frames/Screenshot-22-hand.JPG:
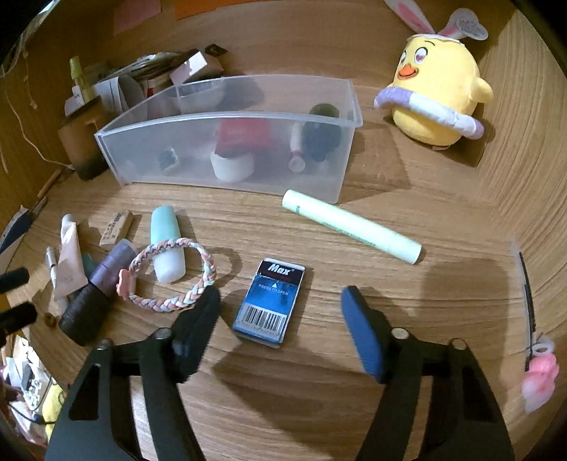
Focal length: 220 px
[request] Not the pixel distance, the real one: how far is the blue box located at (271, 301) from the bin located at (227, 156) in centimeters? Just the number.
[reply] 11.4
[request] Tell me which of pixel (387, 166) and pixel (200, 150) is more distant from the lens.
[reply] pixel (387, 166)
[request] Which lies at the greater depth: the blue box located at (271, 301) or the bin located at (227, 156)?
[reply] bin
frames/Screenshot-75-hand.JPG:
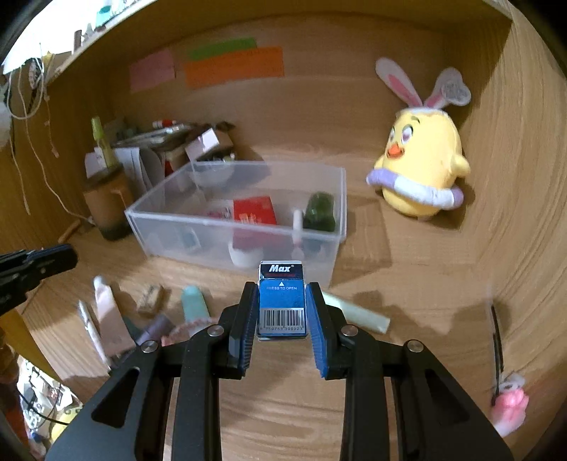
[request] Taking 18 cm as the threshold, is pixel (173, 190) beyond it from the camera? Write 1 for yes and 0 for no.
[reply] 1
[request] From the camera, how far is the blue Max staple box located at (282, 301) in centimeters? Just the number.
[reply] 10.9
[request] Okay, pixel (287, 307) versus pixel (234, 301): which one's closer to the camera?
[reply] pixel (287, 307)
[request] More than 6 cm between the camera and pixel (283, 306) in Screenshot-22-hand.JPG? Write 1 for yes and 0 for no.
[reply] 1
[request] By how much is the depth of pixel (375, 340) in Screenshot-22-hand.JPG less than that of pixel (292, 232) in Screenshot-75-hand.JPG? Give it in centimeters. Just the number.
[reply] 11.4
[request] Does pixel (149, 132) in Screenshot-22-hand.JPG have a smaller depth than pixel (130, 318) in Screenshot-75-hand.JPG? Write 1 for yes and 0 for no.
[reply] 1
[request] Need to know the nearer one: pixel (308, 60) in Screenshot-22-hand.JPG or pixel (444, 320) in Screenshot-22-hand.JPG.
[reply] pixel (444, 320) in Screenshot-22-hand.JPG
